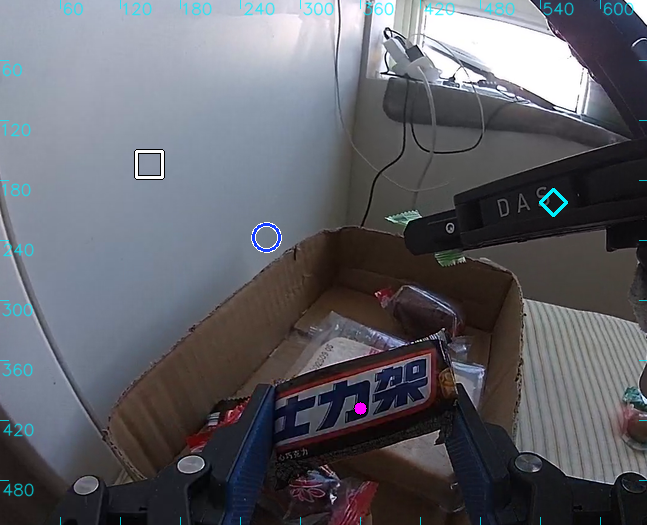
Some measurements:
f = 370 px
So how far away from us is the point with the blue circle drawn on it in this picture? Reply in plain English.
Maybe 0.368 m.
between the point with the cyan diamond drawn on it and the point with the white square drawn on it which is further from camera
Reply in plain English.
Farther: the point with the white square drawn on it
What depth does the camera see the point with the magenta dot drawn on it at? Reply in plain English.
Its depth is about 0.102 m.
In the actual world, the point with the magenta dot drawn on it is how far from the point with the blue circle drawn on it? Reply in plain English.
About 0.283 m apart.
